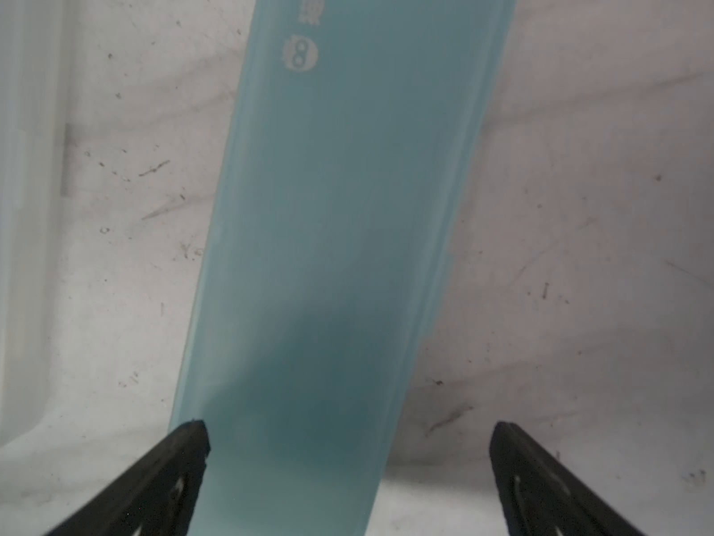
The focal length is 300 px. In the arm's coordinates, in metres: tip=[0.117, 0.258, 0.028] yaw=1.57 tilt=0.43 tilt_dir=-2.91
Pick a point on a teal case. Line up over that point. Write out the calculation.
Teal case: pixel (365, 86)
Going straight down, the gripper lands at: (358, 411)
Gap right in the picture ≈ 0.002 m
Gap up in the picture ≈ 0.108 m
Picture right, in the arm's axes = (cos(yaw), sin(yaw)) = (cos(1.57), sin(1.57)) = (0.001, 1.000)
Picture up, in the arm's axes = (-sin(yaw), cos(yaw)) = (-1.000, 0.001)
Move = gap right × picture right + gap up × picture up = 0.002 × (0.001, 1.000) + 0.108 × (-1.000, 0.001) = (-0.108, 0.002) m
Target = tip + move = (0.117, 0.258) + (-0.108, 0.002) = (0.009, 0.260) m
Length of the move = √((-0.108)² + 0.002²) = 0.108 m
Already lined up (within 0.02 m)? 0.108 ≥ 0.02, so no
